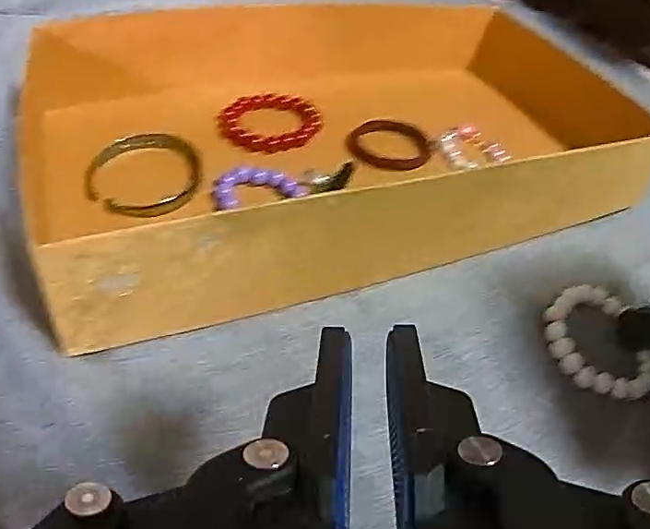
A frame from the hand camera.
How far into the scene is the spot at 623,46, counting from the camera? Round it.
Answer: 86 centimeters
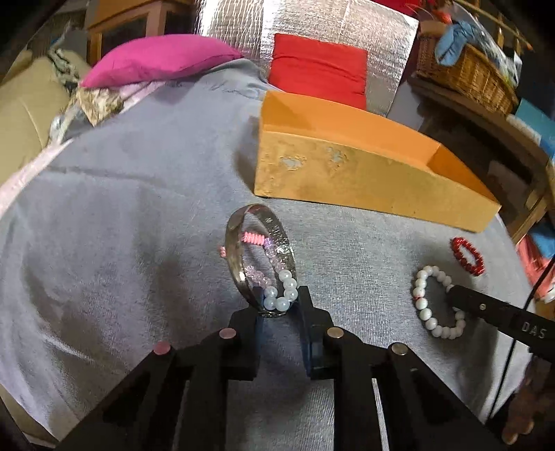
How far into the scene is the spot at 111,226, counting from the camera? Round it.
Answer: 14 centimeters
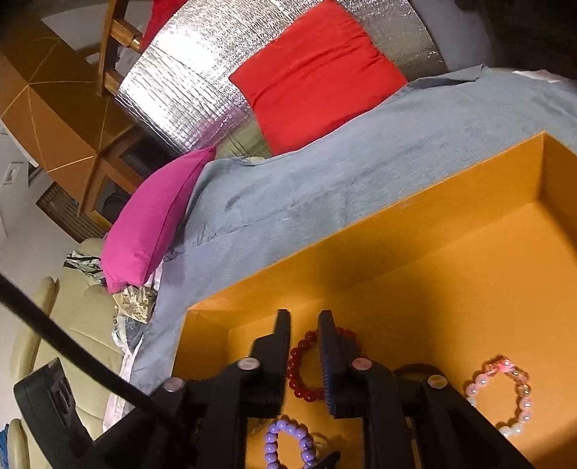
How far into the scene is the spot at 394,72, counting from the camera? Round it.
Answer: 45 centimeters
